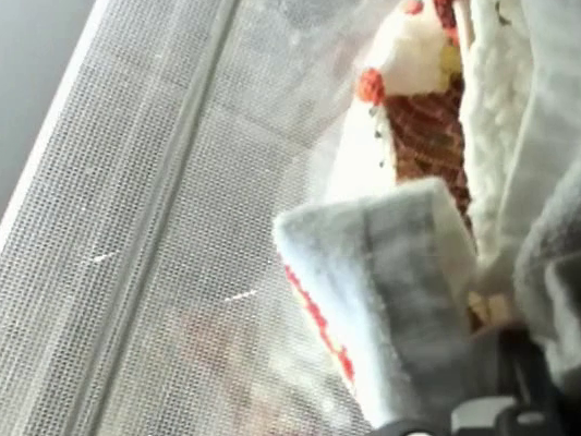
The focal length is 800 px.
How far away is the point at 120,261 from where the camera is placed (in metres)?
0.359

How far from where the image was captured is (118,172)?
0.371 metres

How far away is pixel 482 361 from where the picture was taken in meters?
0.153

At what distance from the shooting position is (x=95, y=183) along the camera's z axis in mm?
366

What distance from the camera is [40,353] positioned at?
338mm

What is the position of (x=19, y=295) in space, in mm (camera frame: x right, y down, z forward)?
(-108, 32, 342)

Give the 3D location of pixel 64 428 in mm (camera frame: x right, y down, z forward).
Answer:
(-89, 85, 331)

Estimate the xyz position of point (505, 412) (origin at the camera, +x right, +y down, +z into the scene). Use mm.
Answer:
(35, 31, 124)

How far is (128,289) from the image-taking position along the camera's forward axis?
1.168 ft

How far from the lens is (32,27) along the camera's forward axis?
1.247ft

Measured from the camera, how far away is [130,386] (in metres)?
0.343

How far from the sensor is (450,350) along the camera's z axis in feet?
0.501
